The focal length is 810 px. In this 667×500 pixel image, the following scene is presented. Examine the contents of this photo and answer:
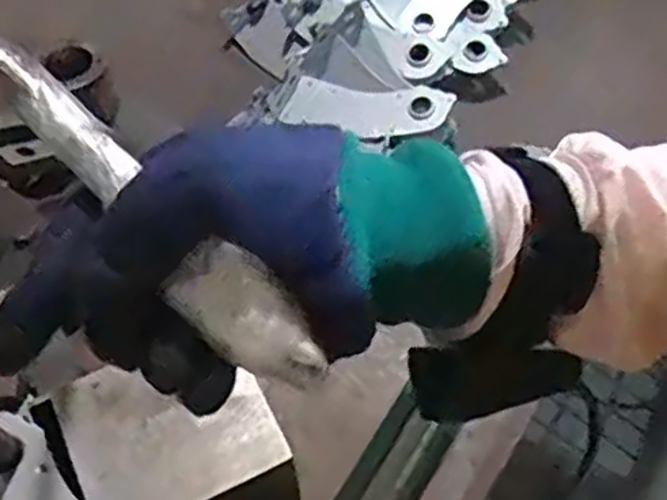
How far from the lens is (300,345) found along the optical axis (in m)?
0.27

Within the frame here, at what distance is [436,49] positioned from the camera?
0.86 m

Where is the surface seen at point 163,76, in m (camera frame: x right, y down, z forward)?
(-0.199, -0.201, 0.951)

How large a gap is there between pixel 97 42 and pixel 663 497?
108.2 cm

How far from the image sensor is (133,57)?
966mm

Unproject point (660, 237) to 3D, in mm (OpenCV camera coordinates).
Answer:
(123, -4, 303)

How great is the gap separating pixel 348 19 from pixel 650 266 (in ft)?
2.04

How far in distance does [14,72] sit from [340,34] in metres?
0.62

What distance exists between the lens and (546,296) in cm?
31.4

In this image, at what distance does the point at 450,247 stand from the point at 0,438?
1.163 ft

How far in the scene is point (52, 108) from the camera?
0.915ft

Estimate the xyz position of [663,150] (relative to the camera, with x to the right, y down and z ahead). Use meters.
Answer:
(0.131, -0.039, 0.323)

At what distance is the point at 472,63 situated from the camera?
2.818 feet

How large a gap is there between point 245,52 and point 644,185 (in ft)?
2.28

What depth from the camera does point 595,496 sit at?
1.32 meters

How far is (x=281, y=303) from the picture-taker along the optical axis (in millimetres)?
267

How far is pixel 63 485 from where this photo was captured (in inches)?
19.72
